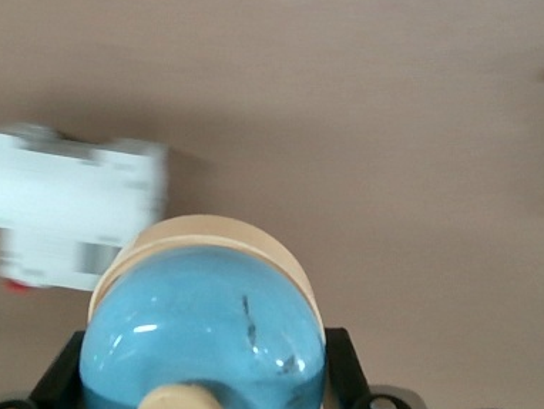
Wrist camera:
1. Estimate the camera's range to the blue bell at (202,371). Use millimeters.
116 millimeters.
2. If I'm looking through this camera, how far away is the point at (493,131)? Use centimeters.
26.1 centimeters.
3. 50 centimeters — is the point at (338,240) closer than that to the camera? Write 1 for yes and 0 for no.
1
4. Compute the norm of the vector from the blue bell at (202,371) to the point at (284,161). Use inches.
6.3 inches.
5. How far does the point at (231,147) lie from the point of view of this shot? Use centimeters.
26.3 centimeters.
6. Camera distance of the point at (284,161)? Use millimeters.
265 millimeters.
